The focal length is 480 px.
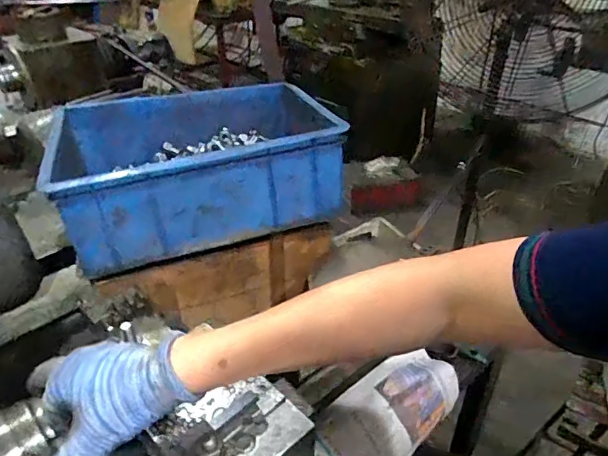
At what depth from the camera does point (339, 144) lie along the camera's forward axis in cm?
68.7

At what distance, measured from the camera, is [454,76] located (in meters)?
2.65

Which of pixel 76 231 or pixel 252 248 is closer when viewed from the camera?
pixel 76 231

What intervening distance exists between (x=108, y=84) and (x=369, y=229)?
2.583 feet

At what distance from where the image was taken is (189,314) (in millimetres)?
746

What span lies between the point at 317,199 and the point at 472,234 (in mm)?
1739

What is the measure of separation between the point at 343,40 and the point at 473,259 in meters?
2.32

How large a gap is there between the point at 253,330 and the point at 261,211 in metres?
0.36

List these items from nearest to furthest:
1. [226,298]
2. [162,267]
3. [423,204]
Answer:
[162,267] → [226,298] → [423,204]

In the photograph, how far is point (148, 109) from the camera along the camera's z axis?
848mm

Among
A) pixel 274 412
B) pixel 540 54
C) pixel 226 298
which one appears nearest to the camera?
pixel 274 412

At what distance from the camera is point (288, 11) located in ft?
8.61

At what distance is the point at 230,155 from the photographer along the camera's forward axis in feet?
2.05

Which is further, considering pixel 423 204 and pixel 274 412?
pixel 423 204

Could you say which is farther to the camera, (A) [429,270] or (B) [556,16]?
(B) [556,16]

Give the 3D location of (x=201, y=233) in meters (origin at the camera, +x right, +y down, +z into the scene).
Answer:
(-0.146, 0.008, 0.692)

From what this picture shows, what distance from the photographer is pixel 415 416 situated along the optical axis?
65.1 cm

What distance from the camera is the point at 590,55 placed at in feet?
5.91

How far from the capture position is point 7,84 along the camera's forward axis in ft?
3.96

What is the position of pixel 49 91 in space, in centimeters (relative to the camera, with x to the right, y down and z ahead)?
(-62.5, -33.6, 121.2)

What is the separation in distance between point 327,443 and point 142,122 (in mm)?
613

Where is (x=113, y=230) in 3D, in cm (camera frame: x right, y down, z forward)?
(-24.8, 0.3, 63.8)

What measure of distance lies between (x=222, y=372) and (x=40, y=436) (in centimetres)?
16.1
